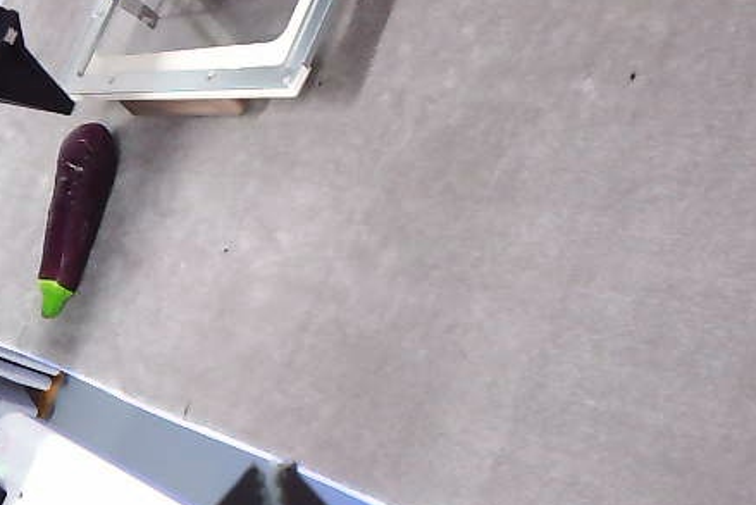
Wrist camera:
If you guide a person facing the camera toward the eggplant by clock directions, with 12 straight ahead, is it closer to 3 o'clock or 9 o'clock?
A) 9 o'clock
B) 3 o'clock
B
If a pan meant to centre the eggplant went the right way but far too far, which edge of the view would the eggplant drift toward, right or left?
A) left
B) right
B
